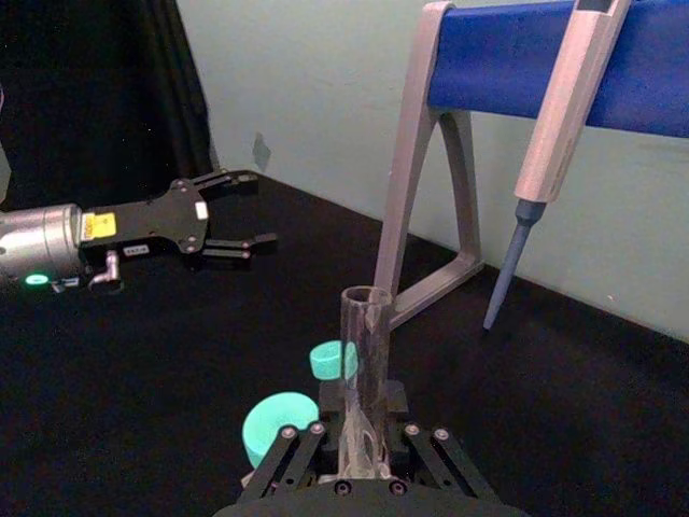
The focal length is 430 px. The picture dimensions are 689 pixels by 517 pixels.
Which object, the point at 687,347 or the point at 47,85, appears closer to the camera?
the point at 687,347

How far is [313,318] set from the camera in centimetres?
43.4

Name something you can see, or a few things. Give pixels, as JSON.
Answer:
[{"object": "clear tube", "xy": [364, 357]}]

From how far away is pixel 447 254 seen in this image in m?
0.528

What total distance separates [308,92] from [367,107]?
0.123 meters

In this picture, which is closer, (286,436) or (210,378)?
(286,436)

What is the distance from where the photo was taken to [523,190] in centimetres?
25.2

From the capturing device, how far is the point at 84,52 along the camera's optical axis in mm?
769

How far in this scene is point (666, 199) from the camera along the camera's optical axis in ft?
1.119

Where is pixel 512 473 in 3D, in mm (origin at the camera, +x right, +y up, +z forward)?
(114, -143, 281)

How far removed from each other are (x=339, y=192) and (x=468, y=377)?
397mm

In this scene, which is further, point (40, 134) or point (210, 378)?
point (40, 134)

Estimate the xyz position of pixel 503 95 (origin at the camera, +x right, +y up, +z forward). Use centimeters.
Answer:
(10.9, 11.0, 28.4)

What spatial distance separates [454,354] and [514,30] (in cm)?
25.6

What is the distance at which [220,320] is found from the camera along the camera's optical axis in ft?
1.446

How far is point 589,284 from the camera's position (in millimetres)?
419

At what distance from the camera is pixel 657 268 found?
366 millimetres

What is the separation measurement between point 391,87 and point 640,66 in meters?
0.324
